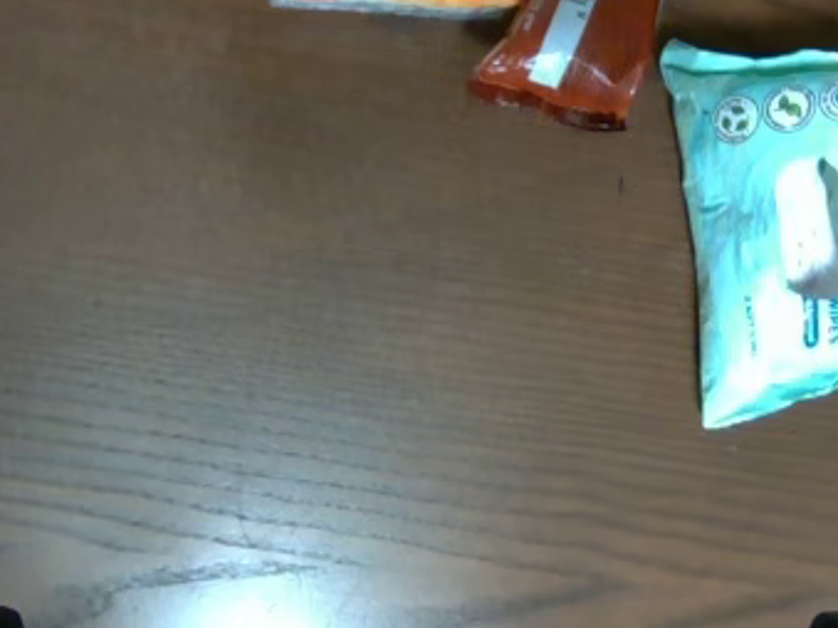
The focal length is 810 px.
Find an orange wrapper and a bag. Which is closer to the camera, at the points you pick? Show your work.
Orange wrapper: pixel (562, 67), depth ≈ 22.4 cm
Bag: pixel (804, 322), depth ≈ 26.1 cm
Comparison: 22.4 < 26.1
Closer to the camera: orange wrapper
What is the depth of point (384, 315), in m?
0.27
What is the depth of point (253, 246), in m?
0.26
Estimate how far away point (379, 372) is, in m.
0.28
